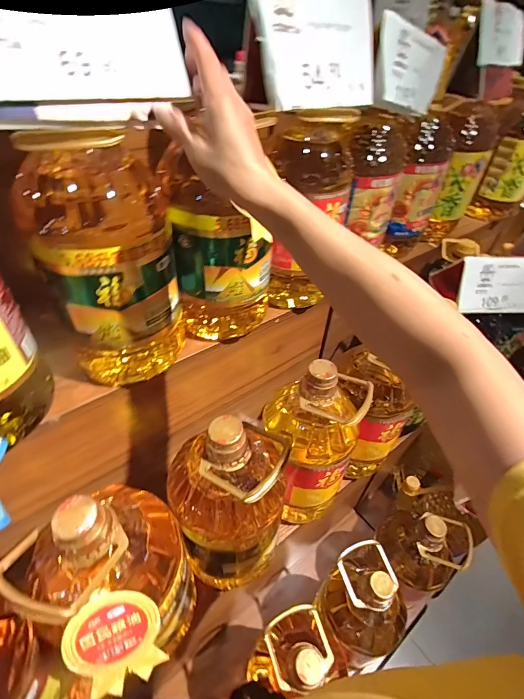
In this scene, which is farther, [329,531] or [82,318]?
[329,531]

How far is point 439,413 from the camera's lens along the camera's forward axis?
0.290 meters

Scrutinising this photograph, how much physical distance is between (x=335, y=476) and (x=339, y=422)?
13.9 centimetres

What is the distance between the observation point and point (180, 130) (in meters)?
0.303

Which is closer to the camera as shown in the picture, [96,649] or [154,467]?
[96,649]

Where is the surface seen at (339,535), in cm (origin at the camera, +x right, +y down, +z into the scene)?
(22.1, 52.8, 99.6)

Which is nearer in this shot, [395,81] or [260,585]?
[395,81]

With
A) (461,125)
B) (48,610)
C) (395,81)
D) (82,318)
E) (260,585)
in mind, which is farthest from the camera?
(260,585)

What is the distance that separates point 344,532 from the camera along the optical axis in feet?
3.285

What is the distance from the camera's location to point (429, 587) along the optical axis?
713 mm

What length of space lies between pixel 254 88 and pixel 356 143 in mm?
219

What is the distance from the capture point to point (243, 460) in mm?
431

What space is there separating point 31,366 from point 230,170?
1.111ft

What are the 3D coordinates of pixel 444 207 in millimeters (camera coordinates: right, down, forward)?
(445, -346, 858)

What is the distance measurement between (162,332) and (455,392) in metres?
0.385

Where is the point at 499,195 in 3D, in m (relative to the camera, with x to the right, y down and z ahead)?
(0.708, -0.459, 1.045)

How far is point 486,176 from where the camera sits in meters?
1.036

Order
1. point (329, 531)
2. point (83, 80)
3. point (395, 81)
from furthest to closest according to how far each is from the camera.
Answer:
point (329, 531), point (395, 81), point (83, 80)

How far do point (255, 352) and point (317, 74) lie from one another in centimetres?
46.9

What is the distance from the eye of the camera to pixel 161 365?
537 mm

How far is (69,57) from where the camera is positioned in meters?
0.323

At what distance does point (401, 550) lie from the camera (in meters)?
0.730

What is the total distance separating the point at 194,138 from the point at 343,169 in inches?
13.58
